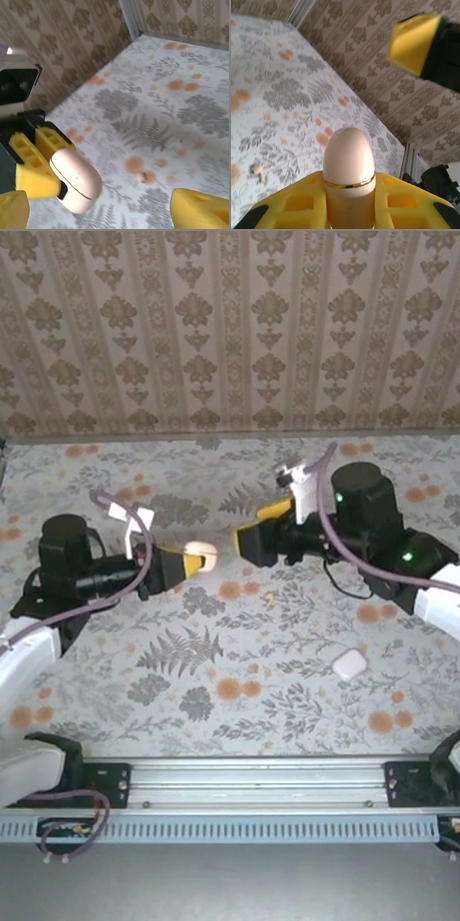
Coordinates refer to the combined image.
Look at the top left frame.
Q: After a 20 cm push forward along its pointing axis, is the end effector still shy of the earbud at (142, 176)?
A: yep
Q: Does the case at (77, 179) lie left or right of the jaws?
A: left
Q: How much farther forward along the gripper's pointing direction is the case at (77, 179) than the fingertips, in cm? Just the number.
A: 5.7
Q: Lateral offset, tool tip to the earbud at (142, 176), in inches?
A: right: 3.6
